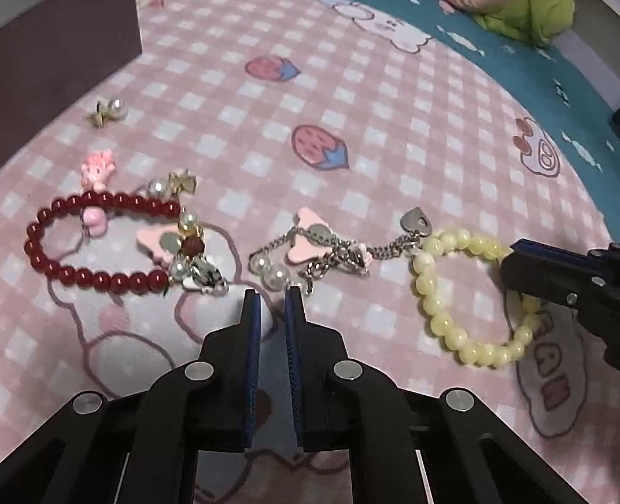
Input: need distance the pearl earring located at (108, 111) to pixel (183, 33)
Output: 9.2 cm
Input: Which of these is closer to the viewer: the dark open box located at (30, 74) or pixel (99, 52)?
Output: the dark open box located at (30, 74)
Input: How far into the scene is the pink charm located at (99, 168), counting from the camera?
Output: 13.5 cm
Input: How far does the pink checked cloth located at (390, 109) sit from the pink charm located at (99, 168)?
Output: 16.4 cm
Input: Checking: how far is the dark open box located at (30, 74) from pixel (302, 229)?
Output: 15.2 cm
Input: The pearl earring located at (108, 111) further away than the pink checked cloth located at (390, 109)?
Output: nope
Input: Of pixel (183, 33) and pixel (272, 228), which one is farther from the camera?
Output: pixel (183, 33)
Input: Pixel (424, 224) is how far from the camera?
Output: 16.6 cm
